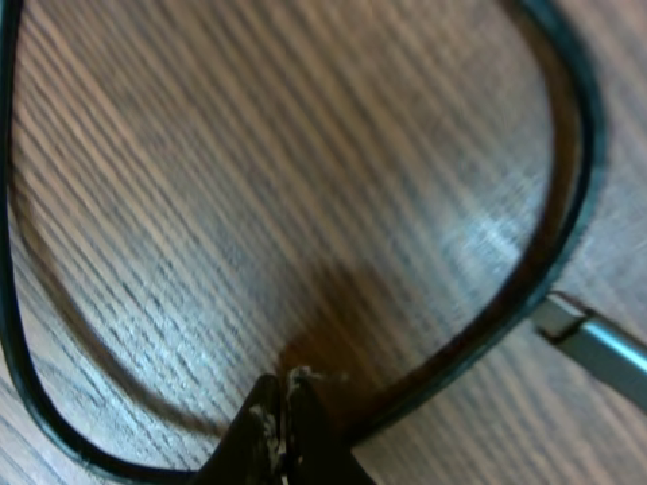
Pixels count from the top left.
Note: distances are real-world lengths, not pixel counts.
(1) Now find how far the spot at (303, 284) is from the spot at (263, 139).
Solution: around 32 millimetres
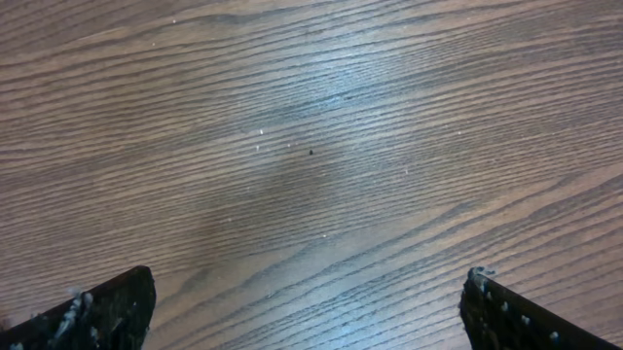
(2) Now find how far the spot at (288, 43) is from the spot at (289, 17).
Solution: around 16 millimetres
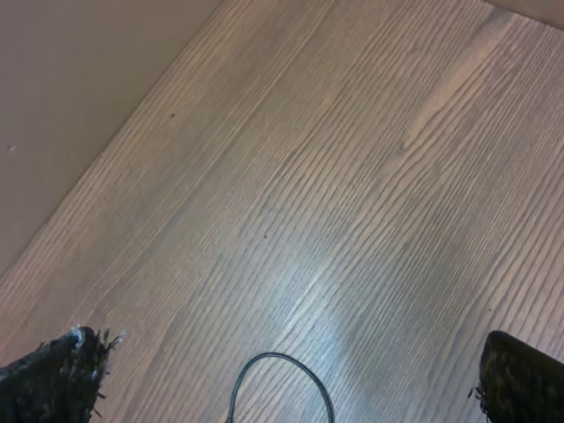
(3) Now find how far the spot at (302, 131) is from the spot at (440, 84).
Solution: around 198 millimetres
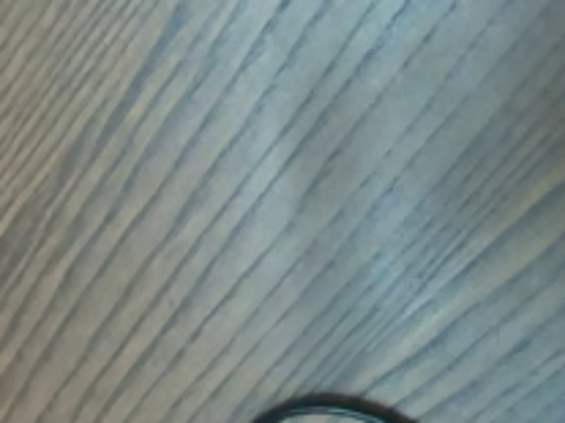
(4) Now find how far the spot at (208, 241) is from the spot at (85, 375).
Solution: around 71 millimetres
